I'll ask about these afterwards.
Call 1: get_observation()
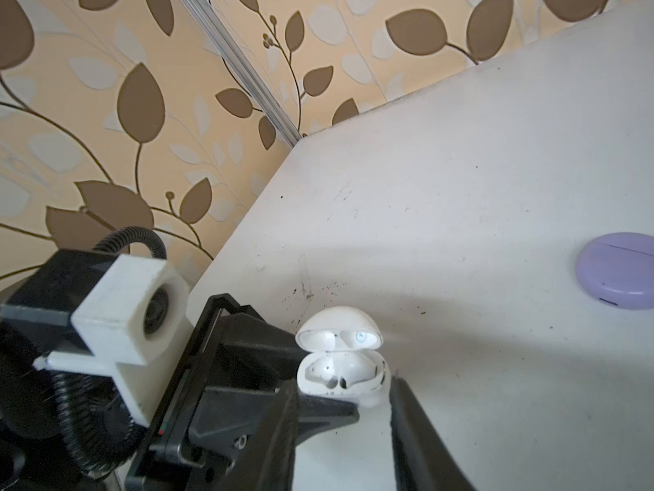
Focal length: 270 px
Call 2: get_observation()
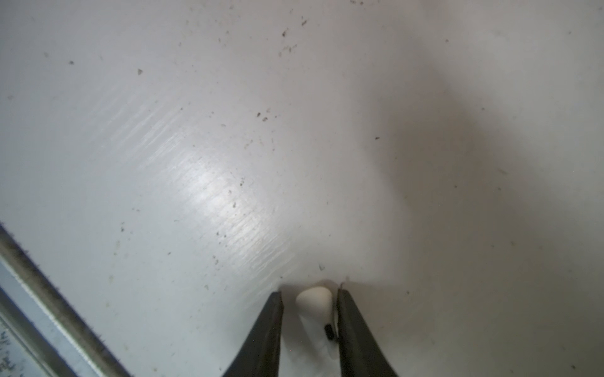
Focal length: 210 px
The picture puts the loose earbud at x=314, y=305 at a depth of 9.3 cm.
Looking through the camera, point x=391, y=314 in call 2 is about 9.8 cm away.
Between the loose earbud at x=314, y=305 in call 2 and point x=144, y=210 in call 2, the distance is 8.5 cm.
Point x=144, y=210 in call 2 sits 9.4 cm from the camera.
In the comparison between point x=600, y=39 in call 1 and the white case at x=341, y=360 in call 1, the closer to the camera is the white case at x=341, y=360 in call 1.
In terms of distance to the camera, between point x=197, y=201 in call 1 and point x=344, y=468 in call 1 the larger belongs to point x=197, y=201 in call 1.
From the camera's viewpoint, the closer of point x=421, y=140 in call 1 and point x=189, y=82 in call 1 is point x=421, y=140 in call 1.
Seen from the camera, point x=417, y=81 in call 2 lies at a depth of 9.4 cm.
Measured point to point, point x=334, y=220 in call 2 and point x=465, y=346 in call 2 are 8.3 cm apart.
